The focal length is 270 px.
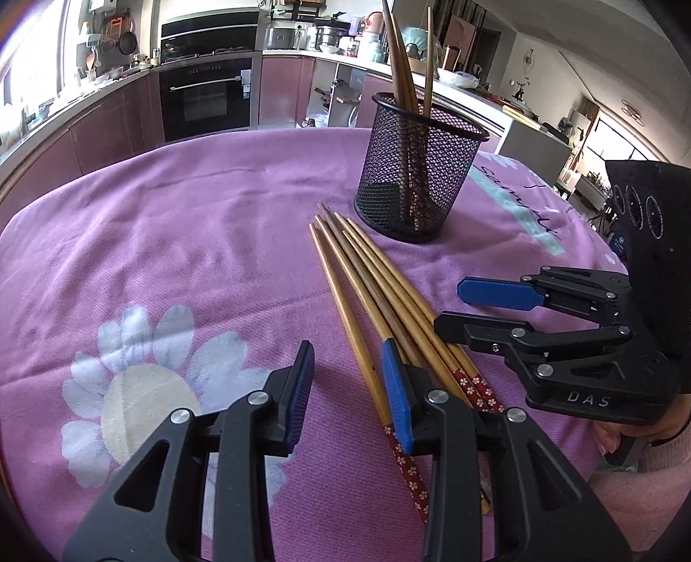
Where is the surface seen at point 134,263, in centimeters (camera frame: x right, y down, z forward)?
(-14.4, -1.1, 13.7)

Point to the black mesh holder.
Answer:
(416,172)

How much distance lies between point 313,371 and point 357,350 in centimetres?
2.5

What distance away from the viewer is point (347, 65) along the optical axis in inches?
45.63

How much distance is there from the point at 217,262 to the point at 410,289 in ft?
0.398

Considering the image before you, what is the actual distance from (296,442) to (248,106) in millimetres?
2307

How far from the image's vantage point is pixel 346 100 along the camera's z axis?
4.366ft

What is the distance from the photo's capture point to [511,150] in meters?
0.586

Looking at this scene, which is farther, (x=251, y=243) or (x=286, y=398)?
(x=251, y=243)

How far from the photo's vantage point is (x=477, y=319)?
123 millimetres

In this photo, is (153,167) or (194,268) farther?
(153,167)

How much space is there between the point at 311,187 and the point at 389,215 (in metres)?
0.078

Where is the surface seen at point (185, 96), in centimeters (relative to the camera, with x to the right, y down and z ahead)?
(-122.3, -137.9, 135.8)

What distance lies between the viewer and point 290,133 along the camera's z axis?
271 millimetres

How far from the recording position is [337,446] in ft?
0.327

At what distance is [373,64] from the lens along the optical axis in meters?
0.897

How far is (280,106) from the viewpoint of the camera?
5.967 ft

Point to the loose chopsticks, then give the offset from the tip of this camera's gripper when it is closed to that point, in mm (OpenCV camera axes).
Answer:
(375,292), offset (16, -27, 24)

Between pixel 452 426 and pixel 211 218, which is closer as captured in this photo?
pixel 452 426
